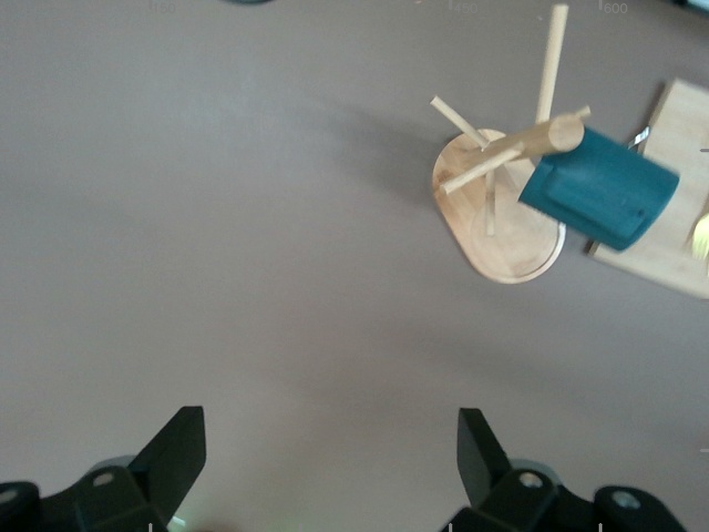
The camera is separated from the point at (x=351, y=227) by 0.591 m.
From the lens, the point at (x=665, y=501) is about 0.657 m away.
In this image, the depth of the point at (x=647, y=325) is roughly 0.607 m.
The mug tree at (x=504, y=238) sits 0.581 m from the camera.
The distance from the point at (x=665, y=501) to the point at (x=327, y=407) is 0.541 m.
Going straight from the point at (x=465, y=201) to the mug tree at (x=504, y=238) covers 0.075 m.
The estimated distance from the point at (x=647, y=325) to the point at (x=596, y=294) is 0.089 m.
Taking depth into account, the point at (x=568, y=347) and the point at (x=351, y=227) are 0.356 m apart.
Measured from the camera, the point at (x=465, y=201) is 0.571 m away.
